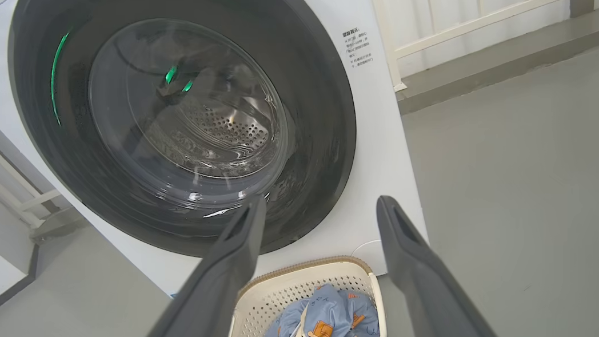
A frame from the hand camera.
**Quick one: the white railing seen at (489, 15) or the spot at (440, 227), which is farther out from the camera?**
The white railing seen at (489, 15)

**How far away does the spot at (314, 184) sit from the point where this was shot? A rough figure will do.**
422 millimeters

**Can you measure the white railing seen at (489, 15) to the spot at (241, 250)? A rough figure will do.**
1403 millimeters

**Please give distance of the spot at (440, 227) from the spot at (23, 287). A rough figure will do.**
1643 millimeters

**How far away from the viewer does the spot at (307, 8) sit? A rough figure will do.**
306 millimeters

**Estimate how far from the lens the spot at (549, 50) is. A rough figure will do.**
1017 millimeters

